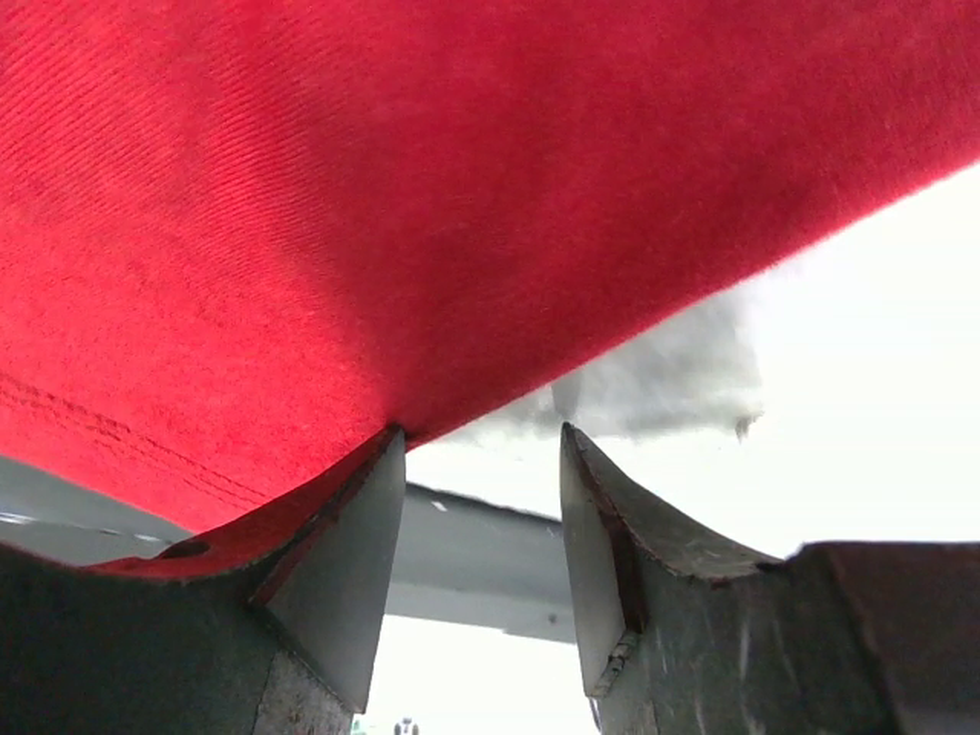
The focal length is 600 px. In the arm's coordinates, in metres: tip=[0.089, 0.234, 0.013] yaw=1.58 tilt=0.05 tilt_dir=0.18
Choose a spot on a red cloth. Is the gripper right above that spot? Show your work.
Red cloth: at (383, 199)
Where the gripper would land: (481, 427)
Error right in the picture ≈ -0.013 m
Error up in the picture ≈ 0.069 m
Picture right, in the arm's axes = (cos(yaw), sin(yaw)) = (cos(1.58), sin(1.58)) = (-0.009, 1.000)
Picture up, in the arm's axes = (-sin(yaw), cos(yaw)) = (-1.000, -0.009)
Move = error right * picture right + error up * picture up = -0.013 * (-0.009, 1.000) + 0.069 * (-1.000, -0.009) = (-0.069, -0.014) m
Goal = tip + move = (0.089, 0.234) + (-0.069, -0.014) = (0.020, 0.220) m
Length of the move = sqrt((-0.069)^2 + (-0.014)^2) = 0.070 m
Lined up (within 0.02 m)? 0.070 >= 0.02, so no
